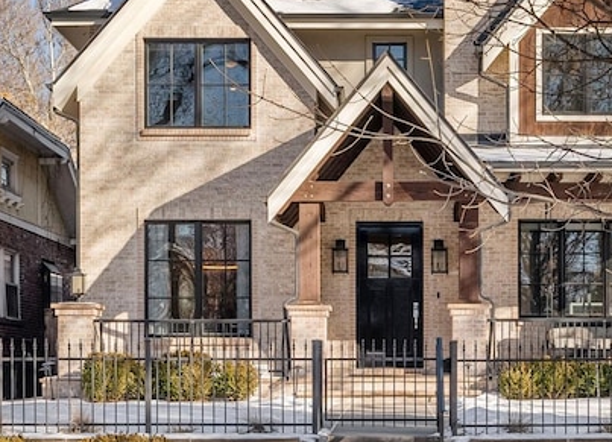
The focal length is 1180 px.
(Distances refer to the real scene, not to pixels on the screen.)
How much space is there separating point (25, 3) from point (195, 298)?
28.2 metres

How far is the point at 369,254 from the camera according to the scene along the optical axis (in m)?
21.9

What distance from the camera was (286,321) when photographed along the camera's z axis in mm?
19456

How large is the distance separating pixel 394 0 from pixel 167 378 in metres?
10.1

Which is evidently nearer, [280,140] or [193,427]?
[193,427]

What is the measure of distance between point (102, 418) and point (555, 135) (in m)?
9.86

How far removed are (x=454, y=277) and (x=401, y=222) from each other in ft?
4.59

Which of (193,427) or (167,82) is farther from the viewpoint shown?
(167,82)

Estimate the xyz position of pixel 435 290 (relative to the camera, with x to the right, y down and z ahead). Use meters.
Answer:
(2.37, 1.28, 21.68)

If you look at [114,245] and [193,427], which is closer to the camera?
[193,427]

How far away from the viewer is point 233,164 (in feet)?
71.3

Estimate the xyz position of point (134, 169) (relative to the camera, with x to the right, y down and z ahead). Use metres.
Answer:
(-3.14, -0.95, 21.88)

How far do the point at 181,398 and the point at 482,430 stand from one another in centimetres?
497

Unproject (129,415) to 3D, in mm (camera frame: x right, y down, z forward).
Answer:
(-2437, 2693, 16693)

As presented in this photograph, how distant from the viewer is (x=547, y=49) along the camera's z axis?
21.4 meters

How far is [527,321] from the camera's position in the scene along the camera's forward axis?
20.6m

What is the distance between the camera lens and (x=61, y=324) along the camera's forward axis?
20409 millimetres

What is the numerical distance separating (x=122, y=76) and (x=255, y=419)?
864 centimetres

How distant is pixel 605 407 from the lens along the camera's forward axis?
17103 mm

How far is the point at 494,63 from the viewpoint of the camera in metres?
22.1

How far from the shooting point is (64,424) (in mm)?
15843
